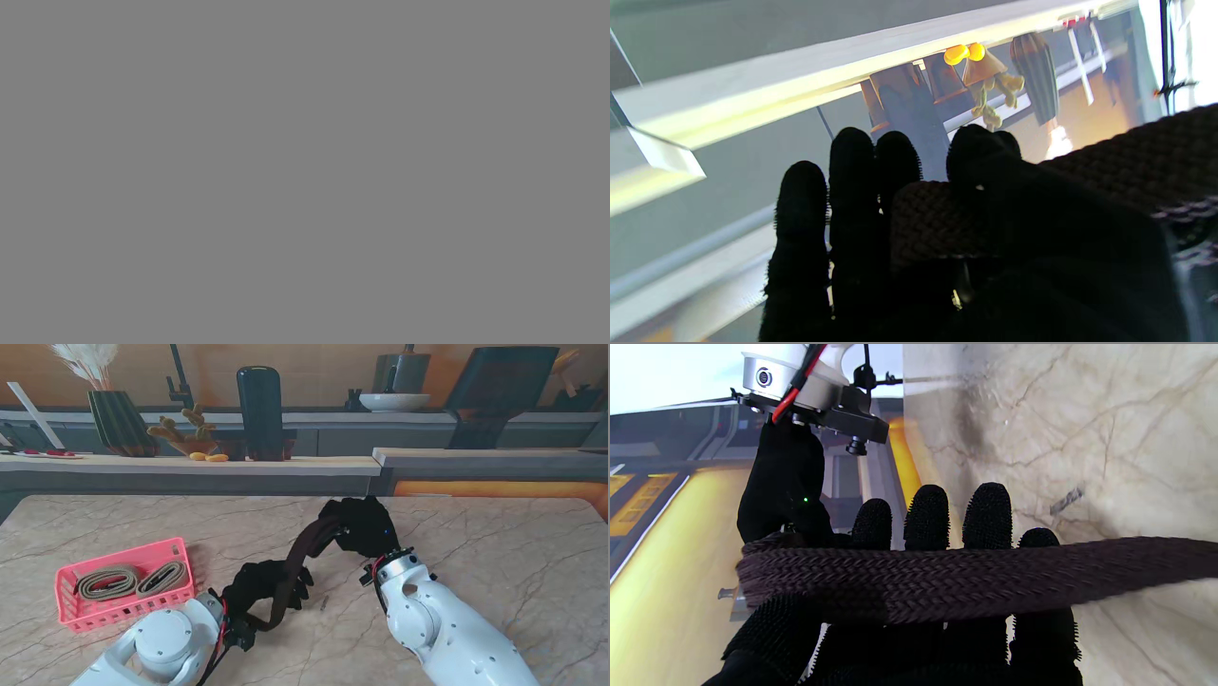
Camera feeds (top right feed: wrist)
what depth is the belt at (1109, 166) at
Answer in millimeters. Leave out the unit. 67
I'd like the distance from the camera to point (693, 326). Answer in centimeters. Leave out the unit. 25.9
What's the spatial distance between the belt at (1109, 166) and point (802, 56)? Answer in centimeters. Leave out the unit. 33.9
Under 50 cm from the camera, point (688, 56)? Yes.
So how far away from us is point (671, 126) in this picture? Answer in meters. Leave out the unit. 0.252
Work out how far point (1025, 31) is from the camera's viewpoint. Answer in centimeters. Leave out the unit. 53.0
